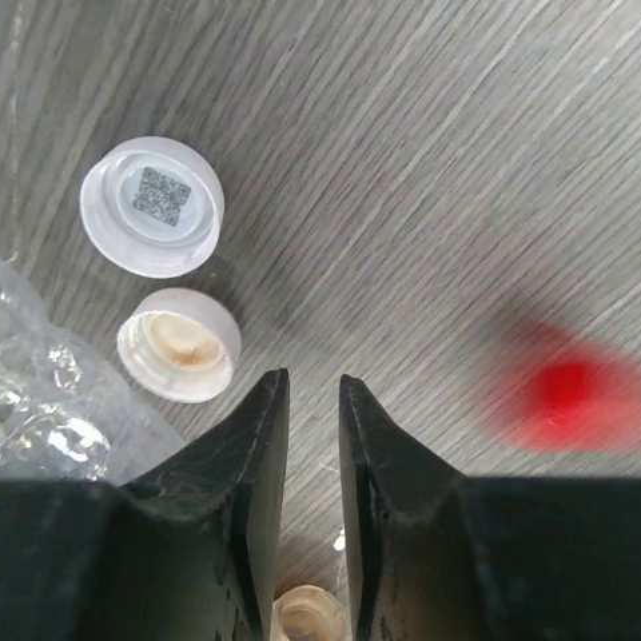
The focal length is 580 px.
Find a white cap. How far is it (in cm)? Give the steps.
Location: (151, 196)
Endpoints: (152, 138), (152, 277)
Apparent size = 277 - 138 = 139 px
Physical size ≈ 3.2 cm
Depth = focal length * physical size / apparent size = 580 * 3.2 / 139 = 13.4 cm
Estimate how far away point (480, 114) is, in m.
0.124
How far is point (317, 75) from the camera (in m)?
0.120
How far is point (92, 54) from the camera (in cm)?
11.9
